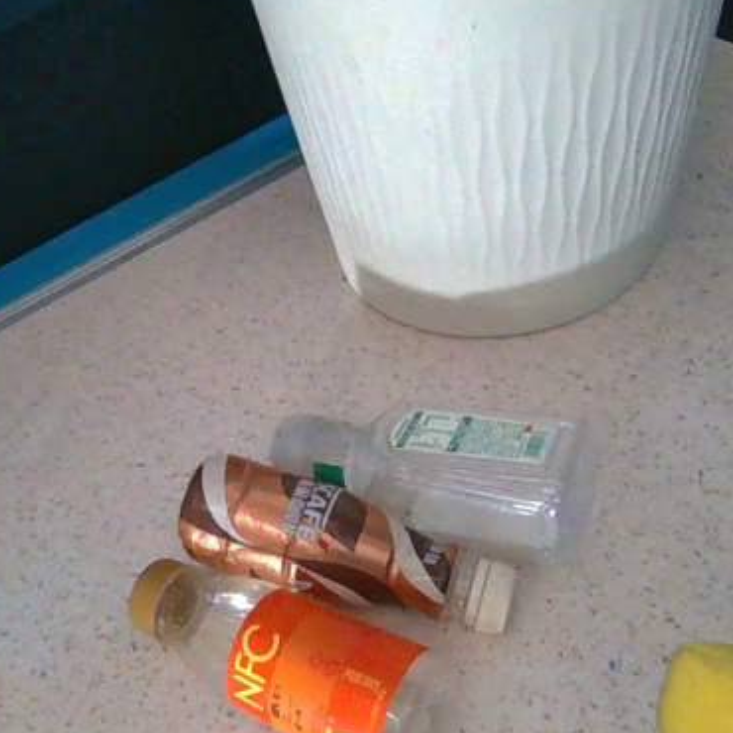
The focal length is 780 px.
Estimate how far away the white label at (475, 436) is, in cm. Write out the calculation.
Physical size ~ 7.5 cm
Opposite edges: (396, 428), (551, 444)
Size in the image = sqrt((551 - 396)**2 + (444 - 428)**2) = 156 px
Depth = focal length * physical size / size in the image = 780 * 7.5 / 156 = 37.5 cm
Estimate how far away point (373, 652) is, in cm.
31.7
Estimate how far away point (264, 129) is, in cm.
73.6
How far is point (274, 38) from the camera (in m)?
0.40
